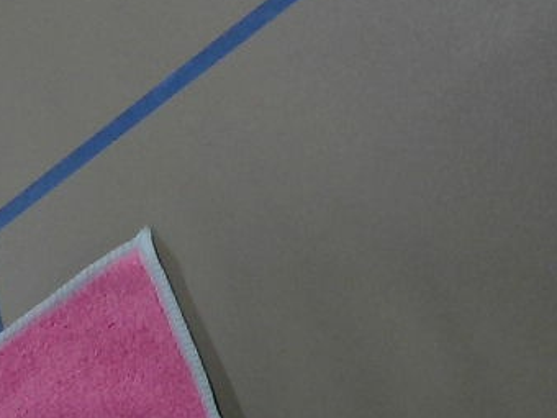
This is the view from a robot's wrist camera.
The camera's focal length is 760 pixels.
- How long would a straight line from pixel (525,269) to pixel (474,146) be? Measure in cm.
- It comes to 4.5 centimetres.
- Camera distance of pixel (292,128)? Measure in cm.
- Around 29.1 centimetres.
- Could you work out the distance between pixel (274,328) and pixel (218,63)? Measure in cm.
- Somewhere around 11.5 centimetres.
- At what distance from the camera does pixel (218,63) appear? Measure in cm.
- It's roughly 31.6 centimetres from the lens.
- depth from camera for pixel (525,269)
Measure in cm.
- About 23.9 centimetres from the camera.
